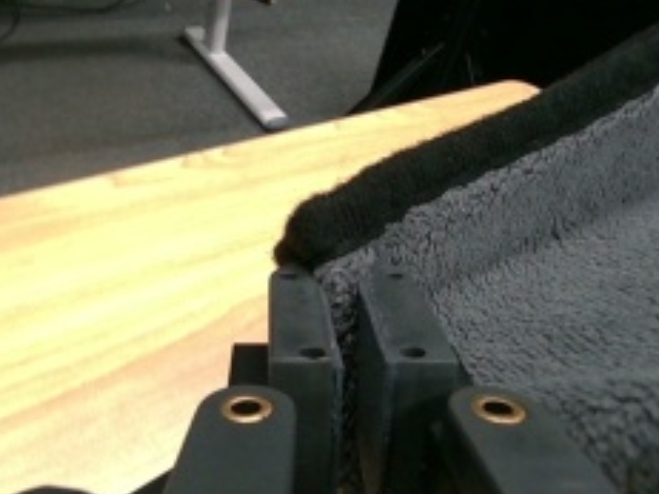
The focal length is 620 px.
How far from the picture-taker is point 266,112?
1.550 m

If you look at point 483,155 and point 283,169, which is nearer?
point 483,155

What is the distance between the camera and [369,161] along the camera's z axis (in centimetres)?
42.4

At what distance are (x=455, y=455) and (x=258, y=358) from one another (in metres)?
0.032

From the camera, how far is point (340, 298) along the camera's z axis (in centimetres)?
10.4

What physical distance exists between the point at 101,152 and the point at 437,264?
4.297 feet

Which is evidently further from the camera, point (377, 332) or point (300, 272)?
point (300, 272)

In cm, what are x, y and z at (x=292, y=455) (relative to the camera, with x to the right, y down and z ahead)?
(-0.4, 2.2, 6.3)

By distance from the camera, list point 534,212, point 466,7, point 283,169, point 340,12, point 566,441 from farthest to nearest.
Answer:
point 340,12 → point 466,7 → point 283,169 → point 534,212 → point 566,441

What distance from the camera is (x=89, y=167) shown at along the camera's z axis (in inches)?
50.18

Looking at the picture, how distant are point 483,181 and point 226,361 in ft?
0.599

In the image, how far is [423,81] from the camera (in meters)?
1.409

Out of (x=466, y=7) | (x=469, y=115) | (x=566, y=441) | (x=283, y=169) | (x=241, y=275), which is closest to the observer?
(x=566, y=441)

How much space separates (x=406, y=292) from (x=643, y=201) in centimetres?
9.4

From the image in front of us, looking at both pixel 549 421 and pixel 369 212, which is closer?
pixel 549 421

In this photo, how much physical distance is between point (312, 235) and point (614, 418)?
2.27 inches

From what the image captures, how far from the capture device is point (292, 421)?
6.8 cm

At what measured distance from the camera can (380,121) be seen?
1.525 ft

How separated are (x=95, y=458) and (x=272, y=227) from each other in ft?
0.540

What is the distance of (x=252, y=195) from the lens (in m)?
0.367

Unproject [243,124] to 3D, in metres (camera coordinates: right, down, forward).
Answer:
(-0.213, -0.300, 1.527)

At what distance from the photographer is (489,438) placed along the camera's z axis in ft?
0.218

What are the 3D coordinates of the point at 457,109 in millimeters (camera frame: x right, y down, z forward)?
(100, -107, 504)
